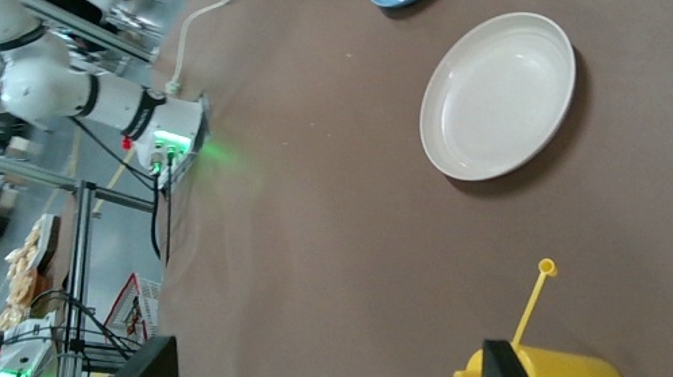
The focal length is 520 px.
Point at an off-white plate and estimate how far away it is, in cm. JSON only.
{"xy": [498, 92], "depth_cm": 58.7}
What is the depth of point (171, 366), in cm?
14.6
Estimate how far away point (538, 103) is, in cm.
53.9
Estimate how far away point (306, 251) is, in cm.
76.5
